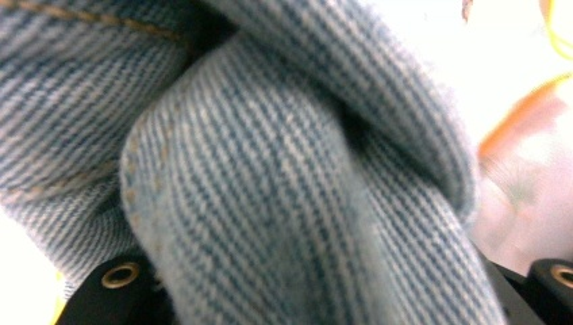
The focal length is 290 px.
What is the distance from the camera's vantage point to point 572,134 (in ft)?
0.659

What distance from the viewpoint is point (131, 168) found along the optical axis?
0.061 metres

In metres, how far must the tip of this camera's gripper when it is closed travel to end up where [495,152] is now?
0.163

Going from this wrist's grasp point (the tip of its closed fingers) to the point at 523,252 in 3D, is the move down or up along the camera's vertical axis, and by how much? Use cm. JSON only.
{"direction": "down", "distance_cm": 4.7}

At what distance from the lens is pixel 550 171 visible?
19.4 cm

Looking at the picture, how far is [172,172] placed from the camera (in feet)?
0.182

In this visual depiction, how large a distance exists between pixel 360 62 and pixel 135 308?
2.77 inches

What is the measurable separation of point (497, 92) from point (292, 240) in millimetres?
248

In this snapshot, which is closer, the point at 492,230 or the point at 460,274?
the point at 460,274

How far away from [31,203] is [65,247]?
0.016m

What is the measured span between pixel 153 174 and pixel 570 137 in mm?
264

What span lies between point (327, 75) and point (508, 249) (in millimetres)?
192

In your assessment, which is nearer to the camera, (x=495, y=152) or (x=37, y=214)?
(x=37, y=214)

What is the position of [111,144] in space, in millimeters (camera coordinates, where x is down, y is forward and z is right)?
(-4, 68, -41)

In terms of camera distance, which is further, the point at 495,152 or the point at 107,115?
the point at 495,152

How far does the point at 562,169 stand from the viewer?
192 millimetres

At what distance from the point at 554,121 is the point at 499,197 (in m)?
0.077

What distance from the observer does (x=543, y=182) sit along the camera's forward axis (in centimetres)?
19.2

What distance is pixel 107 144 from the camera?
0.067m

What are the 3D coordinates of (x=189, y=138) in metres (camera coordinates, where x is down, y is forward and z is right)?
(-0.004, 0.055, -0.018)

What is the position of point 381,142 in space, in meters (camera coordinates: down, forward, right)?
(-0.004, 0.060, 0.019)

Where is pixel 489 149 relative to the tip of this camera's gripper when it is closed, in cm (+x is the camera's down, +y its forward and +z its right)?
(-1.7, 9.0, 13.2)

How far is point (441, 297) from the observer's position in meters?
0.053

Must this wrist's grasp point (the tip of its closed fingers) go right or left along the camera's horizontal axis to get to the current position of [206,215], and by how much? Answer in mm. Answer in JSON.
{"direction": "left", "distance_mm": 24}

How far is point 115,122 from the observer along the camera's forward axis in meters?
0.065
